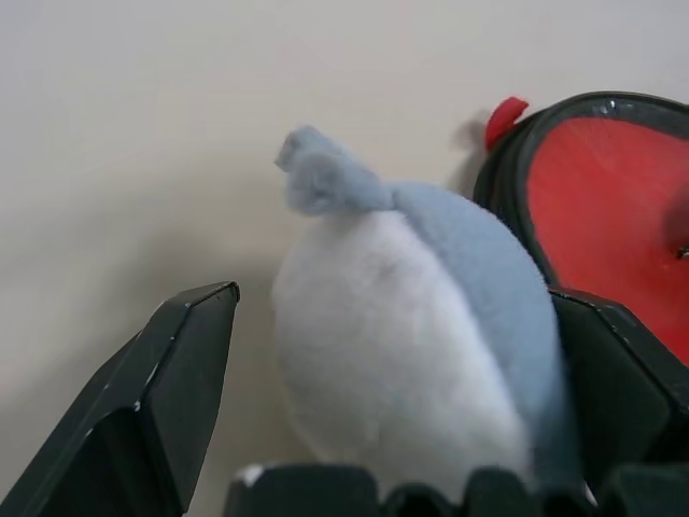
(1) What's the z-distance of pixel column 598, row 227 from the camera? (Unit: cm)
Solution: It's 16.5 cm away.
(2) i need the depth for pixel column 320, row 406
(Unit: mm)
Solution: Roughly 81 mm.
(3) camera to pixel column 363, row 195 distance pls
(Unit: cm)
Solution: 8.3 cm, roughly.
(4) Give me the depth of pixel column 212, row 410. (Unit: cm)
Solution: It's 8.3 cm away.
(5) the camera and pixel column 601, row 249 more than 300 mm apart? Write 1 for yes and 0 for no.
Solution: 0
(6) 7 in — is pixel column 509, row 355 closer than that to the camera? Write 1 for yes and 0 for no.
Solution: 1
